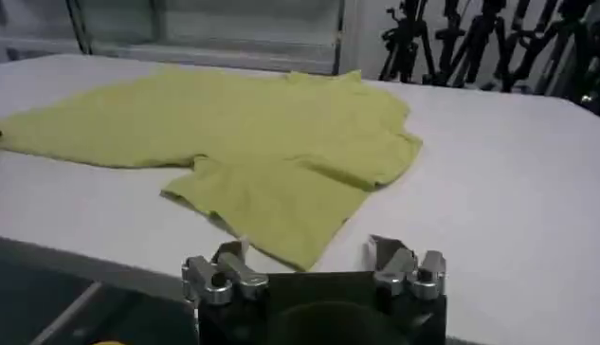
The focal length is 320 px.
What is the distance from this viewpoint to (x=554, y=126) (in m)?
0.479

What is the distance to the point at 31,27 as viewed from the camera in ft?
5.495

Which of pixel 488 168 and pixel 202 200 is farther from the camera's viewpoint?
pixel 488 168

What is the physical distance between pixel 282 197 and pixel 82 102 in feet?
1.335

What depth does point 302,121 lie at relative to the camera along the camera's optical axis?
0.453 metres

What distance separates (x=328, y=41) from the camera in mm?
1426

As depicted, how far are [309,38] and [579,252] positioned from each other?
1390 millimetres

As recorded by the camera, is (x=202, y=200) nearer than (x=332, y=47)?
Yes

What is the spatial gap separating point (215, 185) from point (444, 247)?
0.205 m

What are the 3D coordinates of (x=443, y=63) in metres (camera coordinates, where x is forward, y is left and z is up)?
(1.177, -0.539, 0.411)

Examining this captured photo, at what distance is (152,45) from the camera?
1396 millimetres

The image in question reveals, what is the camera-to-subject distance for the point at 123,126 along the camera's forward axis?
42.0cm

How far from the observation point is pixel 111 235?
0.787ft

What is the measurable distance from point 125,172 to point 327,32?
1.287 meters

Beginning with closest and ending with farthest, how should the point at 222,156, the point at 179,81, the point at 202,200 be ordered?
the point at 202,200
the point at 222,156
the point at 179,81

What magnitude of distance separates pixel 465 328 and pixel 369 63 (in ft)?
5.035

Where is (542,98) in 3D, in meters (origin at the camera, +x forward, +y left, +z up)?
(0.613, -0.482, 0.147)

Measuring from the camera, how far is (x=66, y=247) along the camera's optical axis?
0.227 meters

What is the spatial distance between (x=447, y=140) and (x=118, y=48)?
54.07 inches

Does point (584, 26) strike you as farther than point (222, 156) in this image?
Yes

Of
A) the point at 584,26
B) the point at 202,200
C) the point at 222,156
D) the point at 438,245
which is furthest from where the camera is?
the point at 584,26

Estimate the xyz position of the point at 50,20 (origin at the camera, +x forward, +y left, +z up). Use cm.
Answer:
(168.2, 131.8, 80.3)

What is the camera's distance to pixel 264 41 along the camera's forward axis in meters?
1.481
